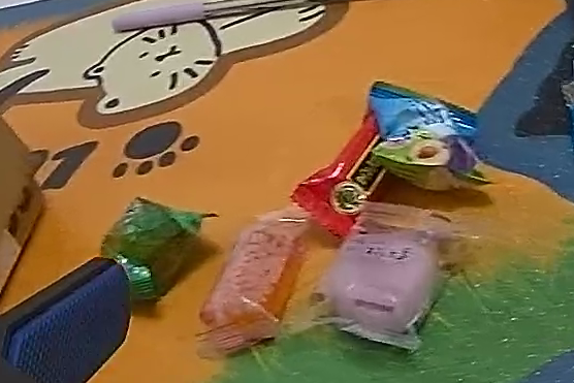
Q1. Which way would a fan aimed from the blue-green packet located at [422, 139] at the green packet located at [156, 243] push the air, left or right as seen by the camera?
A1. Left

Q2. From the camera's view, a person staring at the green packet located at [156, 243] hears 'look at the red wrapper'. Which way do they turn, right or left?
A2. Right

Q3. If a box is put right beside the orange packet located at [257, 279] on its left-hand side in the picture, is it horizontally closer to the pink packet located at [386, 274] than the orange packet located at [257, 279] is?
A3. No

